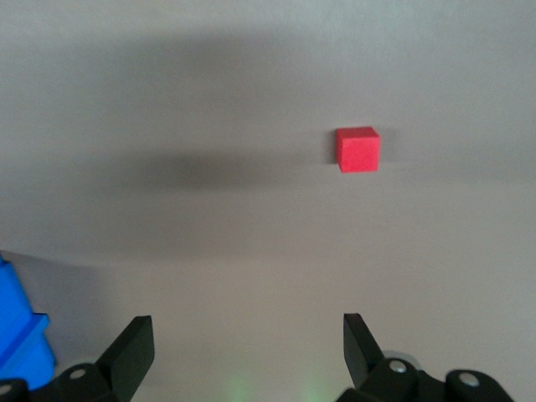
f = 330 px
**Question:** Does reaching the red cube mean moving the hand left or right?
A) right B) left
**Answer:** A) right

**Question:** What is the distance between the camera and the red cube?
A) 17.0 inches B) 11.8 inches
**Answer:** B) 11.8 inches

